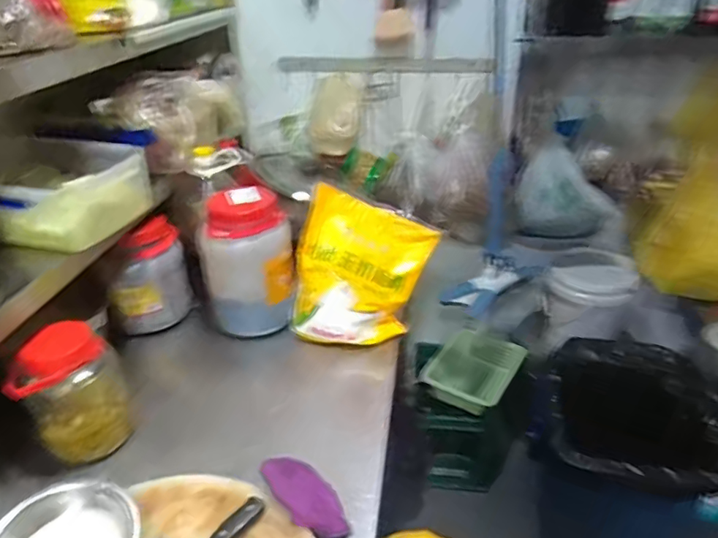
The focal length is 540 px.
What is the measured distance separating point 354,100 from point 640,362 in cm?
99.1

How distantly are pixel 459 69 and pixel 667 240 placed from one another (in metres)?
0.66

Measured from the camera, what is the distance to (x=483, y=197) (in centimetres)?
137.6

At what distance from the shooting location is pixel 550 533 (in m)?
1.41

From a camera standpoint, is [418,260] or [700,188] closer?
[418,260]

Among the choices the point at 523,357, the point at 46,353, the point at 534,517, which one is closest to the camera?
the point at 46,353

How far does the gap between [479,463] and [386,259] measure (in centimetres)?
80.8

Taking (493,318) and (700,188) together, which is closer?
(700,188)

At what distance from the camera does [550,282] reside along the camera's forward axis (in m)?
1.54

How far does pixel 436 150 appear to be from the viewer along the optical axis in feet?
4.47

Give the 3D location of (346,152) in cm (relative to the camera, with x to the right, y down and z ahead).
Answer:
(-3.1, -30.2, 139.0)

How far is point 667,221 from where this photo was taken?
1276 mm

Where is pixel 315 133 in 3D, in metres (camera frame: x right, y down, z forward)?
(-0.115, -0.360, 1.421)

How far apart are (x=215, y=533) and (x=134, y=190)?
1.784ft

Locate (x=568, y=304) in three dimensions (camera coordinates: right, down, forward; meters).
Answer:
(0.603, 0.102, 1.542)

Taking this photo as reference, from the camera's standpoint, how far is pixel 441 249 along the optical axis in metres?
1.55

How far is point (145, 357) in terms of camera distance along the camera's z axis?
105.6 cm

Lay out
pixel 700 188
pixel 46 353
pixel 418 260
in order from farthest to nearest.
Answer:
pixel 700 188 > pixel 418 260 > pixel 46 353

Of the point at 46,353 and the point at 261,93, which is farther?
the point at 261,93

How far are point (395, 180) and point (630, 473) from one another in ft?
2.75

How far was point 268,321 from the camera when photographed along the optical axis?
1104 millimetres

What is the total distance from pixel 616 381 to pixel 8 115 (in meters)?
1.41

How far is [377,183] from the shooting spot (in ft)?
4.69
